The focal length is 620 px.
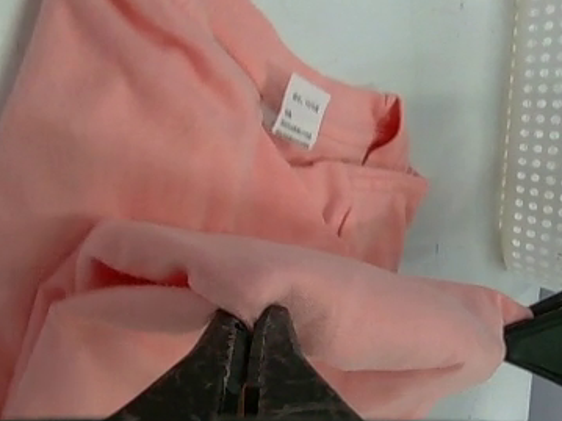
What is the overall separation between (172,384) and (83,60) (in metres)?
0.12

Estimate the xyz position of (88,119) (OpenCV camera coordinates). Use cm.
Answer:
(-5.5, -2.6, 17.8)

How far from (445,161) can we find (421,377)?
22.7 centimetres

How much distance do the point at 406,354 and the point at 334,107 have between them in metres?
0.13

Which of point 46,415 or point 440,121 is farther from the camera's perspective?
point 440,121

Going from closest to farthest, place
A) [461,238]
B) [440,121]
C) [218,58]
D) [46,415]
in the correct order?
1. [46,415]
2. [218,58]
3. [440,121]
4. [461,238]

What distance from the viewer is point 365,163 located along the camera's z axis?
31.0 cm

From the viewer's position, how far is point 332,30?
28.7 centimetres

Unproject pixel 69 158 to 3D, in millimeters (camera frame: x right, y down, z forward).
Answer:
(-60, -14, 175)

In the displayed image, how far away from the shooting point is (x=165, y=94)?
0.632 feet

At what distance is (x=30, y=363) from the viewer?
16.2cm

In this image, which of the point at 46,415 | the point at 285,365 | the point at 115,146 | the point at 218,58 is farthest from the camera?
the point at 218,58

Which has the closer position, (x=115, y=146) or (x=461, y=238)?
(x=115, y=146)

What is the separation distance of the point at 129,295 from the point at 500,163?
1.317ft

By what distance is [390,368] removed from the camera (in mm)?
190

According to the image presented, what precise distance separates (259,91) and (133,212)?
0.247 feet

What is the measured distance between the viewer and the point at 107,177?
0.597 feet

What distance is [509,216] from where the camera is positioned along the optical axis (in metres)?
0.50

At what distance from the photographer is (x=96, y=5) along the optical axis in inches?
6.92

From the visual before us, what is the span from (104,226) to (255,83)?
3.58 inches

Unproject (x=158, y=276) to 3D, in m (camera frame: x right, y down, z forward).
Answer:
(-0.032, 0.017, 0.159)

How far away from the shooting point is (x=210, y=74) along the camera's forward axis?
0.668ft

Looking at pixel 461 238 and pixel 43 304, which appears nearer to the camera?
pixel 43 304
